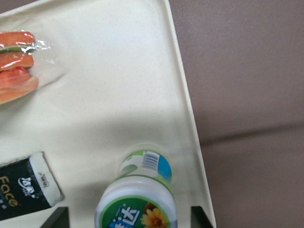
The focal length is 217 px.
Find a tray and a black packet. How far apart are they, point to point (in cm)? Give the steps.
Tray: at (121, 112), depth ~ 20.3 cm
Black packet: at (14, 194), depth ~ 20.4 cm
Gap across the image ~ 12.8 cm
Depth gap = 20.4 - 20.3 = 0.1 cm
Distance = sqrt(gap across the image**2 + depth gap**2) = sqrt(12.8**2 + 0.1**2) = 12.8 cm
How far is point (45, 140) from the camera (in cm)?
21.6
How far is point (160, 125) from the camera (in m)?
0.202
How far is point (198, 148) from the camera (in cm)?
20.1
